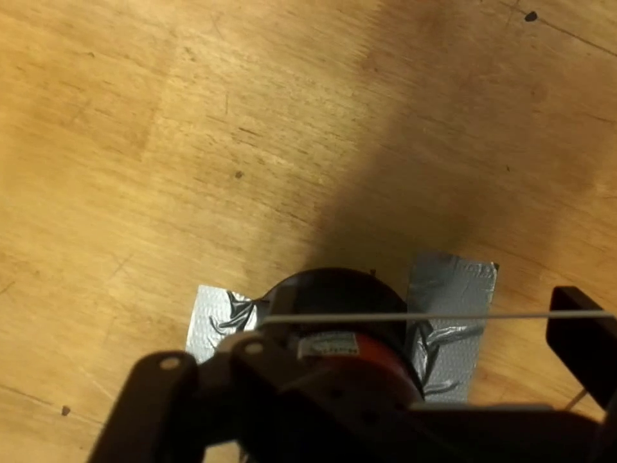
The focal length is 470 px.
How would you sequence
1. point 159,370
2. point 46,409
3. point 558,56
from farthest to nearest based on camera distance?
point 46,409 → point 558,56 → point 159,370

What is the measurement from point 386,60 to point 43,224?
205 millimetres

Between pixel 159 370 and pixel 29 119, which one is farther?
pixel 29 119

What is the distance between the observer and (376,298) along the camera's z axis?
252 millimetres

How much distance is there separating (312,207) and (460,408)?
178 millimetres

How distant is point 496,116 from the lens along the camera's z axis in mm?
253

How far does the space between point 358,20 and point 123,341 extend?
0.711 ft

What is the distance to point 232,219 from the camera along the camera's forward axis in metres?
0.26

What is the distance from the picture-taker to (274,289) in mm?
261

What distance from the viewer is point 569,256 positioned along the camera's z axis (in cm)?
25.9

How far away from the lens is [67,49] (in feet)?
0.84

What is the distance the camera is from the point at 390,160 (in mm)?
257

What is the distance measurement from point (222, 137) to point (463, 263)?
0.15m

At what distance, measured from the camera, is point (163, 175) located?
26.1 cm

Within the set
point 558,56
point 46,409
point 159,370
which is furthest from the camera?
point 46,409

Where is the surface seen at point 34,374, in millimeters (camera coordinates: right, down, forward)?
(-152, 79, 271)

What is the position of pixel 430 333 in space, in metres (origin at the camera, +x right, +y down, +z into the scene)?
(0.070, 0.058, 0.264)

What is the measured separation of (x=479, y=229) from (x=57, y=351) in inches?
9.63

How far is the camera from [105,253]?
265 mm

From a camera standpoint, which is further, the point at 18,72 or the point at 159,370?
the point at 18,72

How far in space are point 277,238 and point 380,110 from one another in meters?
0.09

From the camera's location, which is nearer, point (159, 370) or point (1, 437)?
point (159, 370)

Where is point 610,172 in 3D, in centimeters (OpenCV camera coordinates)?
(16.8, -3.3, 25.4)
